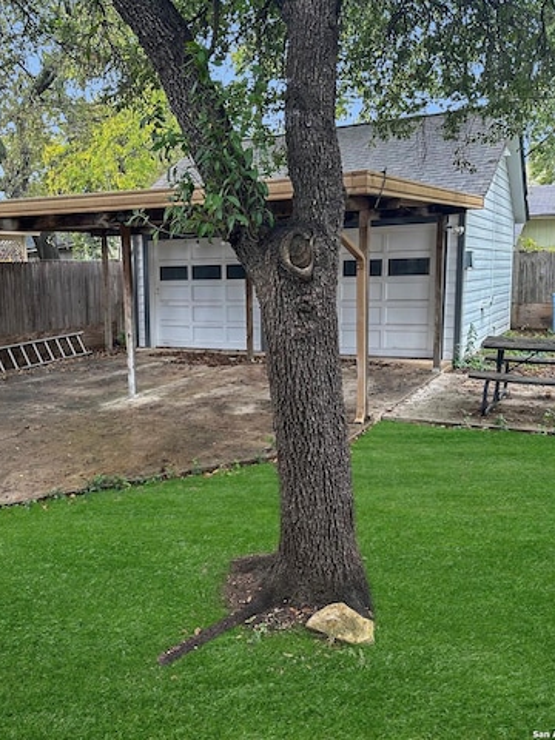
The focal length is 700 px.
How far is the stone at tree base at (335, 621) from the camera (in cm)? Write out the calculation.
Edges: (313, 613), (373, 643)
True span ~ 27.2 cm
Apparent span = sqrt((373 - 313)**2 + (643 - 613)**2) = 67 px
Depth = focal length * true span / apparent span = 700 * 27.2 / 67 = 284.2 cm
